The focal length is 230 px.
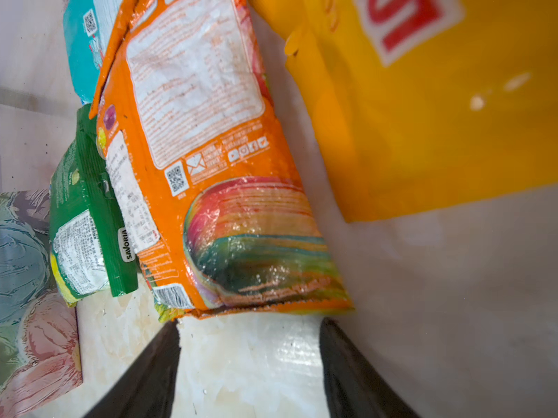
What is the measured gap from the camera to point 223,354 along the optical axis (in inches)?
5.20

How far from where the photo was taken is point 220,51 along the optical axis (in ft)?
0.29

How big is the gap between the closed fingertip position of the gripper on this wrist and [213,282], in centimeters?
2.3

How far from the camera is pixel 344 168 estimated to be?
8.3 centimetres

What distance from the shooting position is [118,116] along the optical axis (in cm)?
11.1

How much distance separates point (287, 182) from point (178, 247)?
6.1 centimetres

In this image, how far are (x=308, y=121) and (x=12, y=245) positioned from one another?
11.31 inches

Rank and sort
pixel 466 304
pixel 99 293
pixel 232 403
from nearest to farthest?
pixel 466 304, pixel 232 403, pixel 99 293

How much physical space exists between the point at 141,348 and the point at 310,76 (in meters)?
0.21

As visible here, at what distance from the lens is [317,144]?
0.332 feet

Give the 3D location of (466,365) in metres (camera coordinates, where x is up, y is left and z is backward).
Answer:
(-0.045, -0.056, -0.082)

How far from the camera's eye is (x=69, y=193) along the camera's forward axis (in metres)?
0.17

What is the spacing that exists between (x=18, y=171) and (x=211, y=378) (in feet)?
1.80

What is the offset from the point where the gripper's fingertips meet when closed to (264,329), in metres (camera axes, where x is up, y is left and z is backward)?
(-0.009, -0.006, -0.023)

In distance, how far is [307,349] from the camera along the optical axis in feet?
0.35

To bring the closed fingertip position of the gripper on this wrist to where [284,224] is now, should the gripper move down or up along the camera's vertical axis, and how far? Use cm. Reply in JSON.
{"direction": "up", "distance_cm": 4.1}

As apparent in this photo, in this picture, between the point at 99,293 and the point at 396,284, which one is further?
the point at 99,293

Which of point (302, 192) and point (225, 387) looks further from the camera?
point (225, 387)

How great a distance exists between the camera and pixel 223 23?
88 millimetres

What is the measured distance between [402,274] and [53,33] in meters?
0.46

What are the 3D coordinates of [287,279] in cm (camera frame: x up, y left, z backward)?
(-2.4, -0.2, -8.9)

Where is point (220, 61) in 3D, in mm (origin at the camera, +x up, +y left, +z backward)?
(55, 23, -88)

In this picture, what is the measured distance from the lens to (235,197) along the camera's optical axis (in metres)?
0.09

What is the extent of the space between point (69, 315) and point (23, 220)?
0.349 ft

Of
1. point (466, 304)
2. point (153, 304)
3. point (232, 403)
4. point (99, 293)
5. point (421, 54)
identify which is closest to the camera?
point (421, 54)

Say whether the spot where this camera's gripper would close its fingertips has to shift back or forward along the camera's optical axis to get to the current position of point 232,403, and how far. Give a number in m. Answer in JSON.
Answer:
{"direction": "forward", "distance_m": 0.034}

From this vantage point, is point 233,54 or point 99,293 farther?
point 99,293
